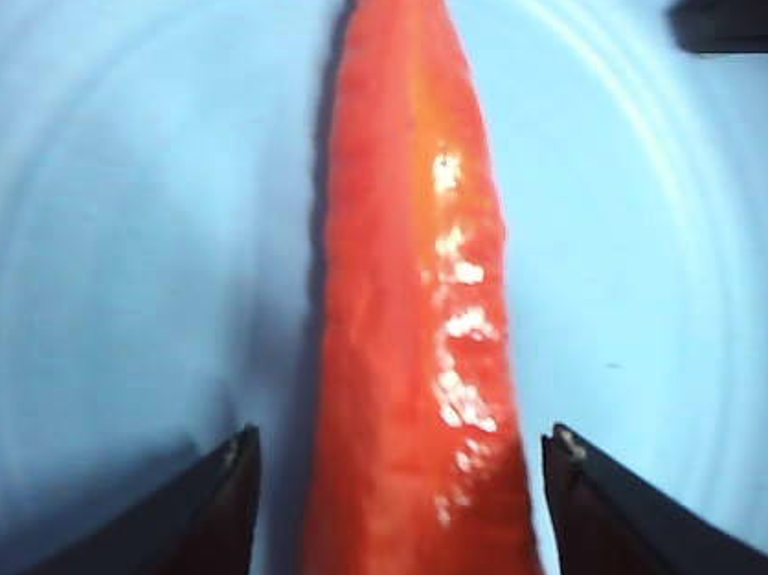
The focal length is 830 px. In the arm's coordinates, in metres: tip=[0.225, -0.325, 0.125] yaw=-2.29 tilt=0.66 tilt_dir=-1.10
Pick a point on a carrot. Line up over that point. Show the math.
Carrot: at (419, 305)
Spot straight below the gripper: (404, 454)
Gap right in the image ≈ -0.002 m
Gap up in the image ≈ 0.021 m
Image right, in the arm's axes = (cos(yaw), sin(yaw)) = (cos(-2.29), sin(-2.29)) = (-0.659, -0.752)
Image up, in the arm's axes = (-sin(yaw), cos(yaw)) = (0.752, -0.659)
Move = gap right * image right + gap up * image up = -0.002 * (-0.659, -0.752) + 0.021 * (0.752, -0.659) = (0.017, -0.012) m
Target = tip + move = (0.225, -0.325) + (0.017, -0.012) = (0.242, -0.337) m
Distance to move = sqrt(0.017^2 + (-0.012)^2) = 0.021 m
Lined up before the move (within 0.02 m)? 0.021 >= 0.02, so no
